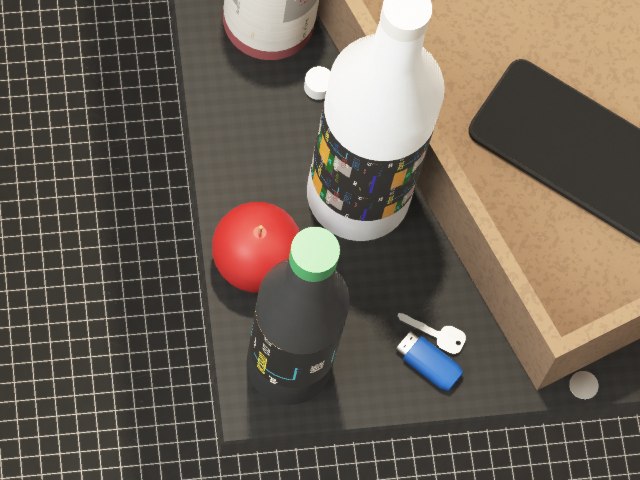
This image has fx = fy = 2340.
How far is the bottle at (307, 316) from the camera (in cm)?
150.8
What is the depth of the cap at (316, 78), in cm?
175.5
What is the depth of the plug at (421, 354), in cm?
164.1
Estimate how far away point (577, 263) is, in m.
1.693
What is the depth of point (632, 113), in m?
1.739
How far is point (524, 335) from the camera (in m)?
1.631
